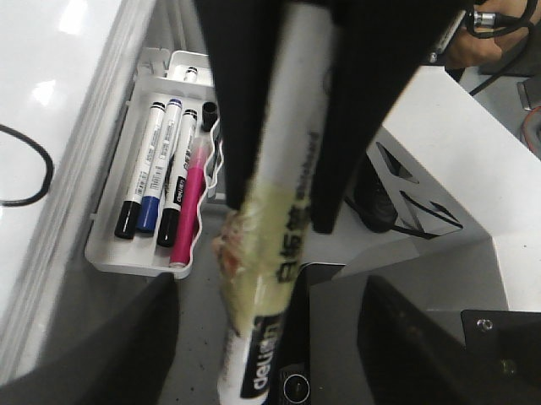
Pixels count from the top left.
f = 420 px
Of the spot at <119, 209> and the spot at <17, 92>, the lower depth value goes to the spot at <17, 92>.
The range from the camera to the spot at <457, 30> is 15 inches.
The spot at <133, 186> appears at a camera distance of 15 inches.
The spot at <329, 161> has a depth from the camera of 4 inches.
